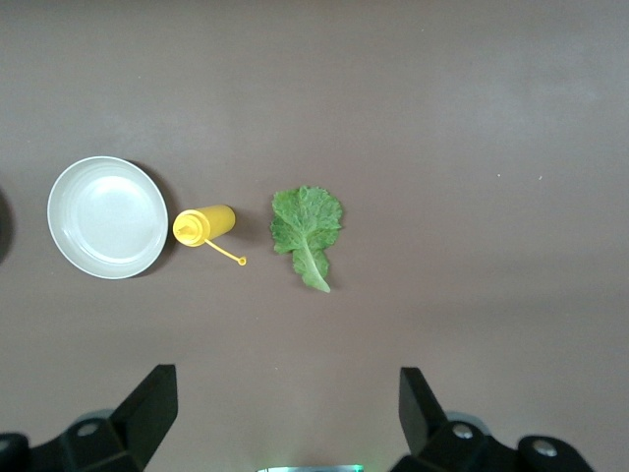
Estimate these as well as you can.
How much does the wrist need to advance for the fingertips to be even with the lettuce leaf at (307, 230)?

approx. 43.9 centimetres

